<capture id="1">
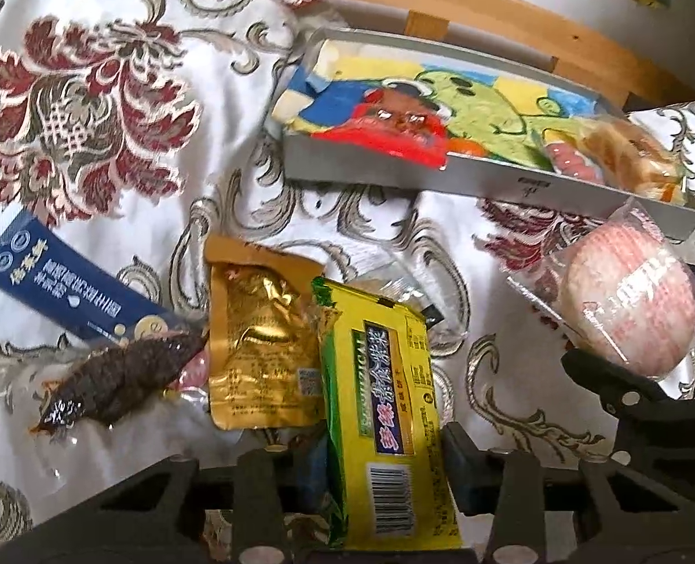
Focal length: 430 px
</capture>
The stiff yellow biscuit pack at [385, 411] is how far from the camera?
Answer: Approx. 5.5 in.
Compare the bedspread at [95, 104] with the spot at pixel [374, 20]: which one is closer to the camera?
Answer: The bedspread at [95, 104].
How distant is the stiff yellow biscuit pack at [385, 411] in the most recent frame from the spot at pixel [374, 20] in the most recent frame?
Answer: Approx. 17.7 in.
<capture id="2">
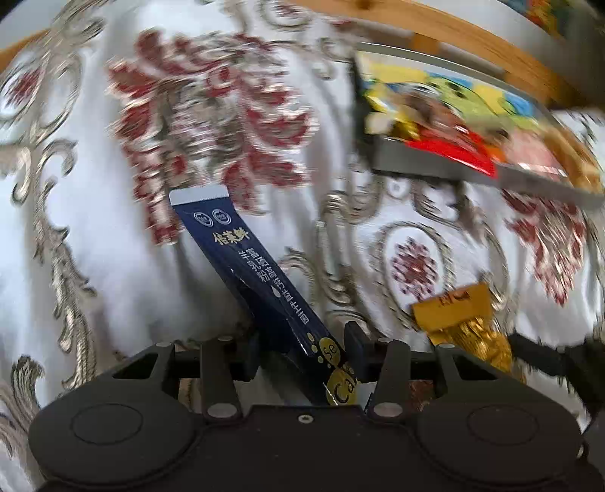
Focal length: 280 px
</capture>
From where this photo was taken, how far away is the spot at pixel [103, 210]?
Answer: Approx. 5.2 in.
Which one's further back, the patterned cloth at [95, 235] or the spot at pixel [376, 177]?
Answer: The spot at pixel [376, 177].
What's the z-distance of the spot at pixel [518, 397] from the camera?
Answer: Approx. 2.1 in.
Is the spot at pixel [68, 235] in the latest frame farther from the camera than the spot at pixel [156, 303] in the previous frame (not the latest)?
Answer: No.
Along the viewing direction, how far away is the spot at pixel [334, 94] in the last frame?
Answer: Approx. 8.5 in.
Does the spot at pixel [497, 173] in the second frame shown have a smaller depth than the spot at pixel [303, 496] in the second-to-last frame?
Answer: No.
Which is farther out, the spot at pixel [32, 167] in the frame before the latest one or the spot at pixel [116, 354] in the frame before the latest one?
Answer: The spot at pixel [32, 167] in the frame before the latest one.
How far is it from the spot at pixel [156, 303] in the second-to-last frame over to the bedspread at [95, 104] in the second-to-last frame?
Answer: Approx. 5.3 in.
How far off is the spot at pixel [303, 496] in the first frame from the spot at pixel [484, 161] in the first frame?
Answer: Approx. 9.0 in.
